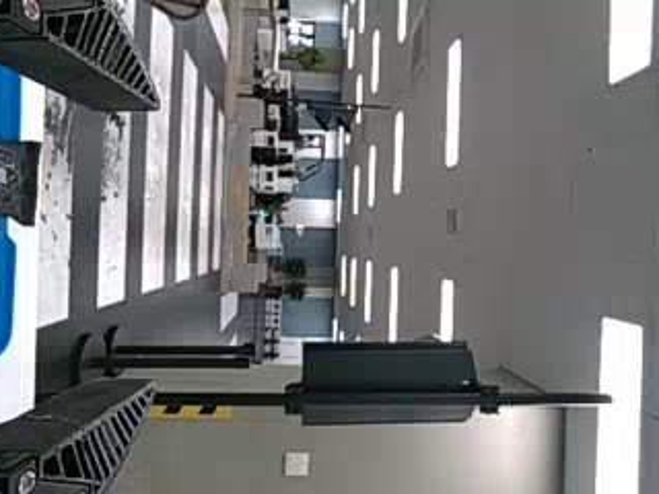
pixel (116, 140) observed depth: 2.69 metres
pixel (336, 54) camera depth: 11.63 metres
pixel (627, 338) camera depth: 2.07 metres
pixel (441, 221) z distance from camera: 4.65 metres
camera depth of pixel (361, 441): 2.41 metres
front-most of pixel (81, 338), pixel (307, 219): pixel (81, 338)
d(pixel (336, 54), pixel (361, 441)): 11.06 metres
